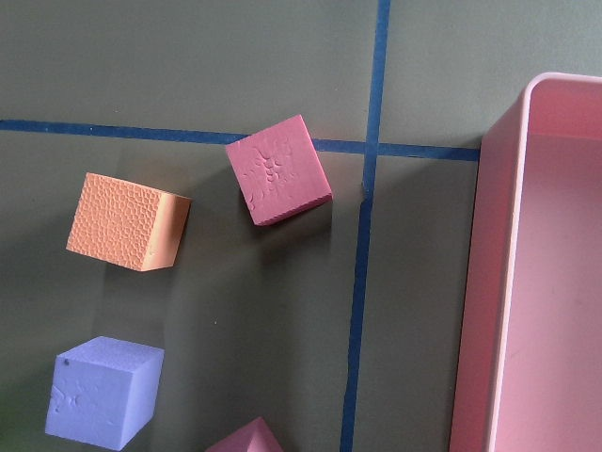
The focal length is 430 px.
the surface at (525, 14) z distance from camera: 35 cm
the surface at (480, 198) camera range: 34 cm
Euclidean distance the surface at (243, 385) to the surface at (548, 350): 25 cm
